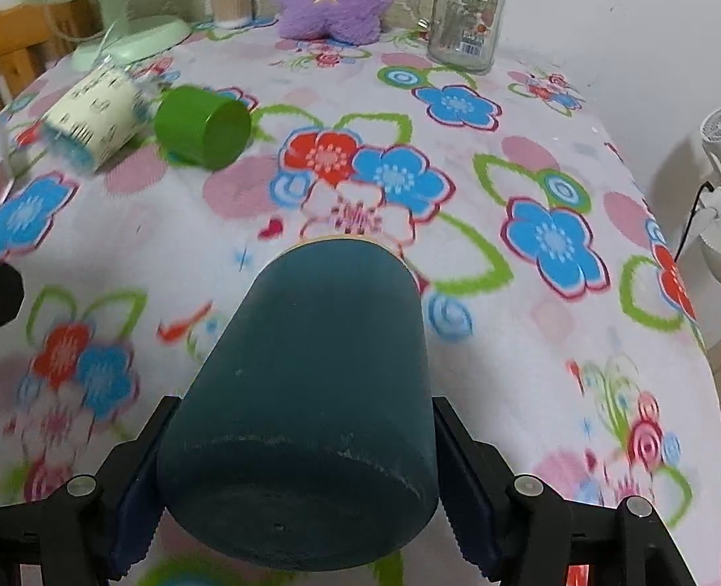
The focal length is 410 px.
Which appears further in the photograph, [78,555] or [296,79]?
[296,79]

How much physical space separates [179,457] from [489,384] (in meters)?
0.145

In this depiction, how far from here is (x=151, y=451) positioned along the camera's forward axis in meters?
0.079

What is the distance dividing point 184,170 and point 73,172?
0.326 ft

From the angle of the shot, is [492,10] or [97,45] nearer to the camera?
[492,10]

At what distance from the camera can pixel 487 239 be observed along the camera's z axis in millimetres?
236

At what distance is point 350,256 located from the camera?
0.134 metres

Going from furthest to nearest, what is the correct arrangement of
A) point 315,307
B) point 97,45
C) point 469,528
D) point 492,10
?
1. point 97,45
2. point 492,10
3. point 315,307
4. point 469,528

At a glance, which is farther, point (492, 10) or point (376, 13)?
point (376, 13)

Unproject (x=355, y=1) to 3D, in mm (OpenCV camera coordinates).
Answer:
(6, -326, 375)

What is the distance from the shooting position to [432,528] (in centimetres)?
14.0

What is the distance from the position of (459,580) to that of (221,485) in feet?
0.381

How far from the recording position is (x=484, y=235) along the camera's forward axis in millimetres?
238

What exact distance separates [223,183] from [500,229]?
0.177 m

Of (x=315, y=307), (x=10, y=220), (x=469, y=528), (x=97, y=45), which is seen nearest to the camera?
(x=469, y=528)

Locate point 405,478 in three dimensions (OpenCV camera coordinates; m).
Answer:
(0.009, 0.035, 0.073)

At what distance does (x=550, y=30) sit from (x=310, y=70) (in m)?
0.373

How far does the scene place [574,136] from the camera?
34.0cm

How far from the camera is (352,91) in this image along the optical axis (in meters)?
0.337

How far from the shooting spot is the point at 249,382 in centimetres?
8.1

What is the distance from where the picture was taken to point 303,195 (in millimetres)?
243

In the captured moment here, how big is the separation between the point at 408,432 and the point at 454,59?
0.428 meters

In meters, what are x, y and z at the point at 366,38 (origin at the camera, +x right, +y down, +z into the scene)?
(0.017, -0.297, 0.413)
